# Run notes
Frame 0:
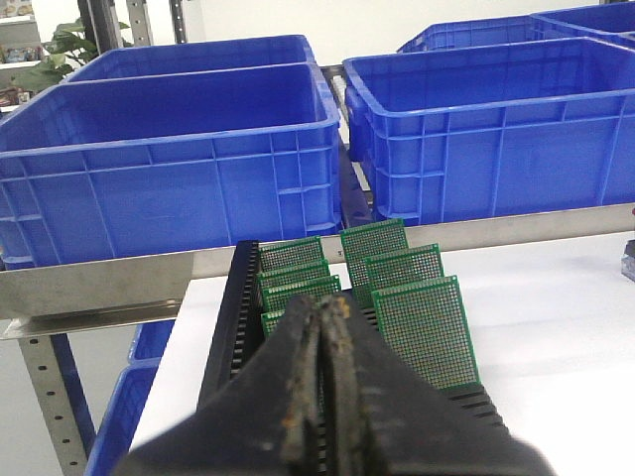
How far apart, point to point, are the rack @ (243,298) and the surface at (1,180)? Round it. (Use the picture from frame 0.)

Somewhere around 35cm.

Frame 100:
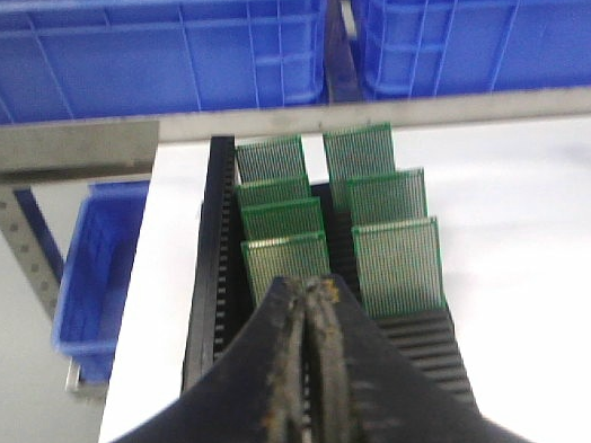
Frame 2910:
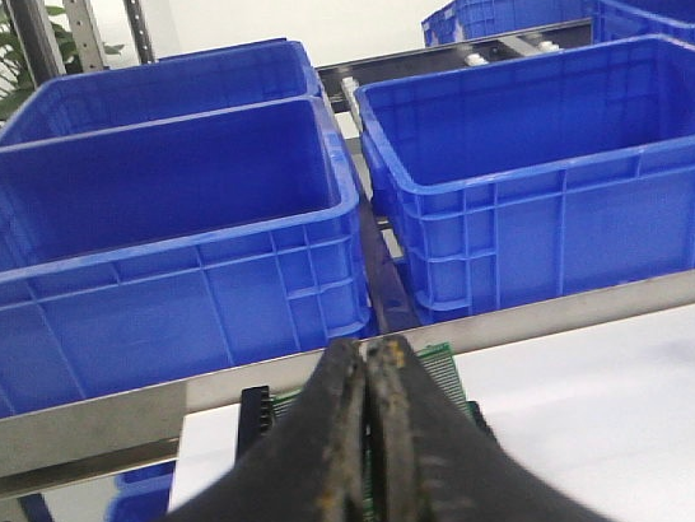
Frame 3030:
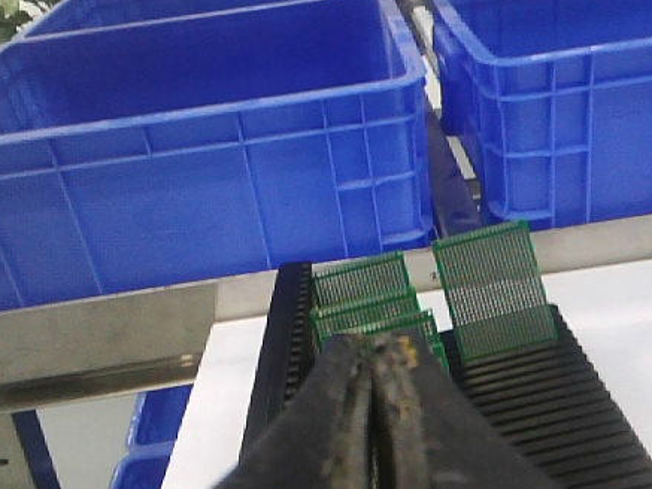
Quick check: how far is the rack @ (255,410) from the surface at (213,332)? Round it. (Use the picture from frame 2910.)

About 16cm.

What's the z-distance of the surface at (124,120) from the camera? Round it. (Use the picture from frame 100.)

61cm, roughly.

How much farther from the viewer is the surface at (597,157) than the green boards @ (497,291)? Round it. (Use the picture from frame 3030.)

13cm more distance.

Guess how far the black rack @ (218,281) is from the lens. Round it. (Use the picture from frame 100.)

That's 36cm.

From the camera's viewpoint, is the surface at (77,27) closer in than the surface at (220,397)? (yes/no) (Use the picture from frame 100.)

No.

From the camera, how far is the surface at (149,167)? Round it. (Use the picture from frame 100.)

Roughly 67cm from the viewpoint.

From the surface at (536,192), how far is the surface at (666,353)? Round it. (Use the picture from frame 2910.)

Just about 18cm.

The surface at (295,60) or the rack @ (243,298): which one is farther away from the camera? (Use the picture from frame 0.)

The farther one is the surface at (295,60).

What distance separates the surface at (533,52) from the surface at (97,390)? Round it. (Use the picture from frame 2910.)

roughly 106cm

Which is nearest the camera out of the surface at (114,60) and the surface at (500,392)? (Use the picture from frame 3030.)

Pretty sure it's the surface at (500,392).

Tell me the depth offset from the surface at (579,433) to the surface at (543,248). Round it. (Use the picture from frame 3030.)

Estimated 23cm.

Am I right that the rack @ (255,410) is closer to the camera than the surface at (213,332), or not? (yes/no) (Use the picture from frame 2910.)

Yes.

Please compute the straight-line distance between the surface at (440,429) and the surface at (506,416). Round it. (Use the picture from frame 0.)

~33cm

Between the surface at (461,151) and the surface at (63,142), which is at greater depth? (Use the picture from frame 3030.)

Farther: the surface at (461,151)

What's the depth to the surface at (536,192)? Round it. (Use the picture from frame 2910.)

Maybe 55cm.

